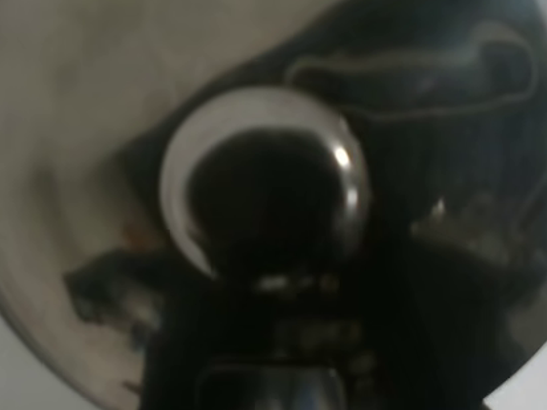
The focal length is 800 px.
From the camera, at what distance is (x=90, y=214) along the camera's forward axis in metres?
0.106

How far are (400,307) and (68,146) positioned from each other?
0.048m

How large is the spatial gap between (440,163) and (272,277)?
0.027 meters

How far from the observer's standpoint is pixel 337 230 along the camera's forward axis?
10.0cm

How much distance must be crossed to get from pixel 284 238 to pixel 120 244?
0.072 feet

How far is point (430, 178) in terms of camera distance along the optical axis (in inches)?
4.14

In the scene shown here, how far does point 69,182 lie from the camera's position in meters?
0.106

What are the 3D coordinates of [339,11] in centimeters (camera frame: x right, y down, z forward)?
(0.9, -2.5, 10.6)

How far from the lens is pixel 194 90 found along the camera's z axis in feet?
0.343

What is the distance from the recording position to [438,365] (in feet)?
0.343

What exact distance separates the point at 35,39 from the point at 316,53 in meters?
0.037

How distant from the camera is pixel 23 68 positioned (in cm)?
10.8

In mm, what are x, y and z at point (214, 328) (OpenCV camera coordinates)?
(-7, 16, 101)

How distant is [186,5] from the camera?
106 millimetres

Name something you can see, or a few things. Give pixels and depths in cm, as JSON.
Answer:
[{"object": "loop handle", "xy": [266, 185], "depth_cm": 9.9}]
